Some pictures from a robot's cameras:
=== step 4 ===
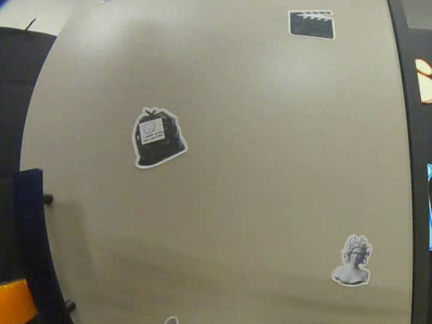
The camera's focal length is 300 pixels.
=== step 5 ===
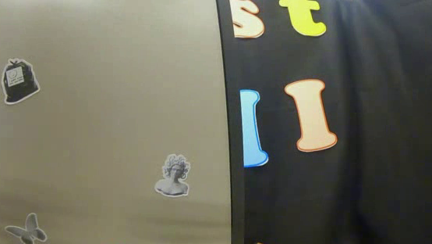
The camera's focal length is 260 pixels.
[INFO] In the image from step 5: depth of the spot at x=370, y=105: 0.86 m.
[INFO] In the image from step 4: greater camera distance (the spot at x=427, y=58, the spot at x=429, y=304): The spot at x=427, y=58.
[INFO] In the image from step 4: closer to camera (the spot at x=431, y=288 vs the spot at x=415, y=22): The spot at x=431, y=288.
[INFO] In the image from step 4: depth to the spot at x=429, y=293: 0.56 m.
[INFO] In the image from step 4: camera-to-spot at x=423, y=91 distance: 0.77 m.
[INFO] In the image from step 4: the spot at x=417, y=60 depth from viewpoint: 0.82 m.
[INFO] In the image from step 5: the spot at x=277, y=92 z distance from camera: 0.90 m.
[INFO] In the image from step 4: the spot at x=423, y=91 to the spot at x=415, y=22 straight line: 0.44 m.
